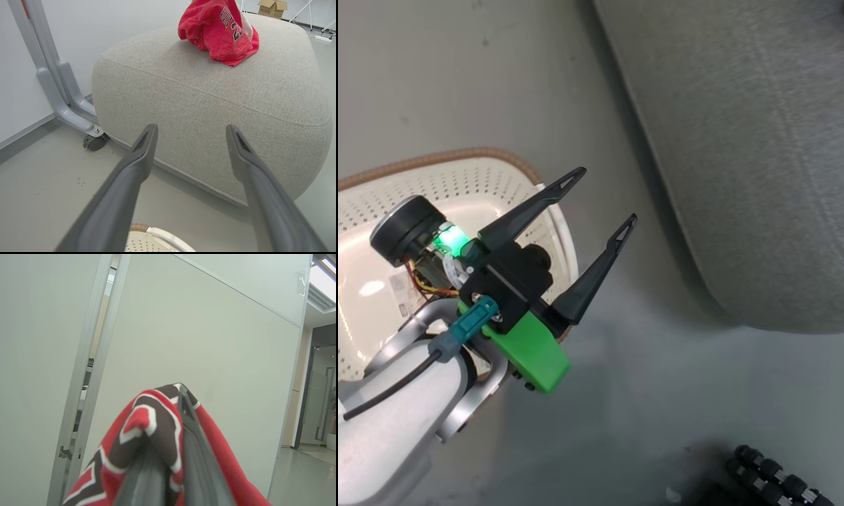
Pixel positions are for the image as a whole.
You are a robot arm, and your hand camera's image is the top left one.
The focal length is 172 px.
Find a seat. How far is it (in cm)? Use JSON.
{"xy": [208, 98], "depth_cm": 30.8}
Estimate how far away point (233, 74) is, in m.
0.327
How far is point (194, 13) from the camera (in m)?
0.319
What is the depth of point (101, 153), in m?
0.572
